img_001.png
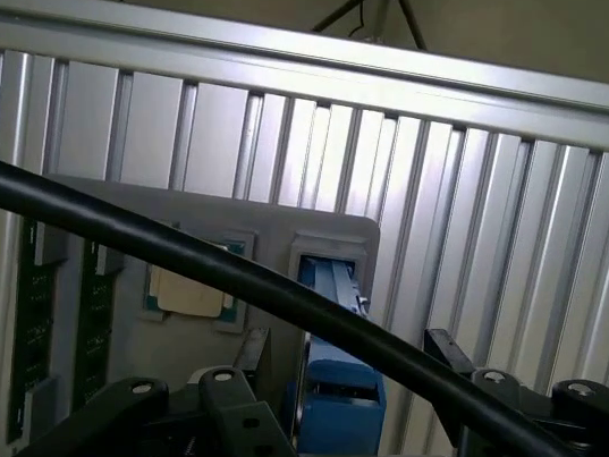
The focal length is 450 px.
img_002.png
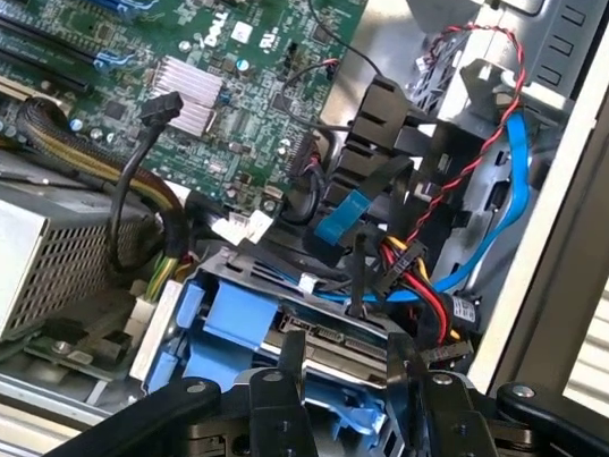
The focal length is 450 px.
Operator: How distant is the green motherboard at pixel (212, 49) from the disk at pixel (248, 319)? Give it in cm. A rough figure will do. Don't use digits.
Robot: Twenty-two centimetres.
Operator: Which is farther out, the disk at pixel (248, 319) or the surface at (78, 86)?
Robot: The surface at (78, 86).
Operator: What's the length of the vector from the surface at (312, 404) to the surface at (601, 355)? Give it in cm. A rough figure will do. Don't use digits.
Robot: Twenty-nine centimetres.
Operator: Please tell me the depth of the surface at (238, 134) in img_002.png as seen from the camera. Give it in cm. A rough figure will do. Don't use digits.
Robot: Thirty-three centimetres.
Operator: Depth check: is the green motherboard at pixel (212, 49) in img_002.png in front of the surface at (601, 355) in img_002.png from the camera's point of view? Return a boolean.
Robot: True
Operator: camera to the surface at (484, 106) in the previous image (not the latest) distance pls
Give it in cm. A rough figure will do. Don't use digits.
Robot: Twenty-five centimetres.
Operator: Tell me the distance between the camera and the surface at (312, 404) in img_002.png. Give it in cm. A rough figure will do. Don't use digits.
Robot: Twenty-four centimetres.
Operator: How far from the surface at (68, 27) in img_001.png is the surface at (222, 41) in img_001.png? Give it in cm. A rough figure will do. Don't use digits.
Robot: Nine centimetres.
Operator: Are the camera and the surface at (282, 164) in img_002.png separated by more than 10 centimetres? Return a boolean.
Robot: True
